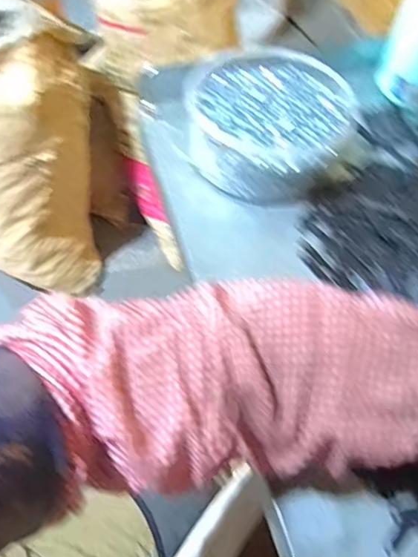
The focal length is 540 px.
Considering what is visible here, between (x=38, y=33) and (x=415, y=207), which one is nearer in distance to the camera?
(x=415, y=207)

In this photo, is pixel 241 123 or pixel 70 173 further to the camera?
pixel 70 173

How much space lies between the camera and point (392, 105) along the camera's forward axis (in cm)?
60.0

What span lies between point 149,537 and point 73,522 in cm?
8.3

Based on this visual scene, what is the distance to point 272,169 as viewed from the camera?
47.1 cm

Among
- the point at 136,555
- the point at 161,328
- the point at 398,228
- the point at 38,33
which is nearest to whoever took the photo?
the point at 161,328

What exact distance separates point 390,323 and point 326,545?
153mm

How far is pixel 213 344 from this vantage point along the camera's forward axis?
0.919 ft

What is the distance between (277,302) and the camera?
0.970 ft

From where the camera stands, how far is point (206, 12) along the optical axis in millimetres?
1104

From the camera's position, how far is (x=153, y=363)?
0.270 meters

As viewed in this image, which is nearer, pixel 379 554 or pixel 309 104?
pixel 379 554

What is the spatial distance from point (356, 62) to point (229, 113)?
23.3cm

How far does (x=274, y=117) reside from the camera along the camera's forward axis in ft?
1.627

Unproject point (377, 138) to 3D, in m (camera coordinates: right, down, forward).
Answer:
(0.175, -0.146, 0.569)

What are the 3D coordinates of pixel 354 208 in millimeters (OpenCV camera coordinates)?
(134, -64, 500)

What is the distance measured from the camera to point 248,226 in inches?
19.55

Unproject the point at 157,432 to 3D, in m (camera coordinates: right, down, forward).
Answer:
(-0.026, 0.079, 0.270)

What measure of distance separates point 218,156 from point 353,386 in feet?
0.903

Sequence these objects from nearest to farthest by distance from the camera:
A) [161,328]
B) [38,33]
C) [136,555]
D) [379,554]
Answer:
[161,328]
[379,554]
[136,555]
[38,33]

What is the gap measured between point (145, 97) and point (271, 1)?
5.065 ft

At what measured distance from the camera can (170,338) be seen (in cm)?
27.9

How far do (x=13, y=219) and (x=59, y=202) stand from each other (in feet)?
0.354
